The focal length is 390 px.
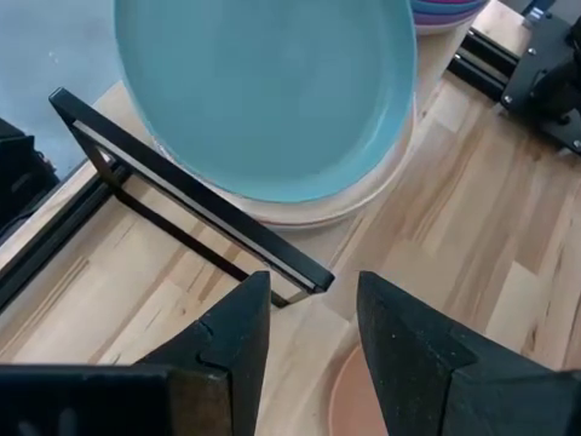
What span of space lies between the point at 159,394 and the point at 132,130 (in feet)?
0.861

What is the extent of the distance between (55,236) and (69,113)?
17.8 cm

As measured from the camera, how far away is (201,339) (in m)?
0.066

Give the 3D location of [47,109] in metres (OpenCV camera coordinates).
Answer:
(-0.830, -0.371, 1.317)

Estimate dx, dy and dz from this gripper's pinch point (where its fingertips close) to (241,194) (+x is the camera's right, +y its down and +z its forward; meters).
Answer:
(-0.040, -0.035, 0.142)

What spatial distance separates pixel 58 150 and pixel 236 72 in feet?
4.119

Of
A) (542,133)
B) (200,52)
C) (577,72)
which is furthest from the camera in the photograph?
(542,133)

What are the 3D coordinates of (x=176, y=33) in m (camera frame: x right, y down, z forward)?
(-0.068, -0.110, 0.231)

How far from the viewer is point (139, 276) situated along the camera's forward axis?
0.376 meters

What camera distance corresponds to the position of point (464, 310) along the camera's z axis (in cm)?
43.3

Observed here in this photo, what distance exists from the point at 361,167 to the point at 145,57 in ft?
0.490

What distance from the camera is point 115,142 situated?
22.8 centimetres

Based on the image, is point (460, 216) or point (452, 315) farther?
point (460, 216)

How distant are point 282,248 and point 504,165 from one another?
1.361ft

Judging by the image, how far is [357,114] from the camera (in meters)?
0.275

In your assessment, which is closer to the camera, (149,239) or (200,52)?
(200,52)

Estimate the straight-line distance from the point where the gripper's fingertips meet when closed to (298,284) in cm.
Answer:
14.9

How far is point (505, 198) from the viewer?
0.496m

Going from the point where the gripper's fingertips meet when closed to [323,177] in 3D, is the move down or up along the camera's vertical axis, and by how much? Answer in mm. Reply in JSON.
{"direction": "up", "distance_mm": 48}

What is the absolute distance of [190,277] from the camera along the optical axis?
1.266ft

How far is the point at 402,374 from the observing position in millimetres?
76

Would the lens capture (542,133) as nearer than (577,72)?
No

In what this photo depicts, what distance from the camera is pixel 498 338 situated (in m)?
0.429

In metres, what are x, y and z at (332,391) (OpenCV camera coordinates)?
(0.040, 0.167, 0.376)

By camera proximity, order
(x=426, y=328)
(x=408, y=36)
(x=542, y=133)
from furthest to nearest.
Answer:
(x=542, y=133) > (x=408, y=36) > (x=426, y=328)

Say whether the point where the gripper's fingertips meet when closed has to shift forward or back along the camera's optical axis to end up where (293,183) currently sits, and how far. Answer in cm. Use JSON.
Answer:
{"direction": "forward", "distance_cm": 15.4}

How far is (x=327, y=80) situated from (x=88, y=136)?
0.168 m
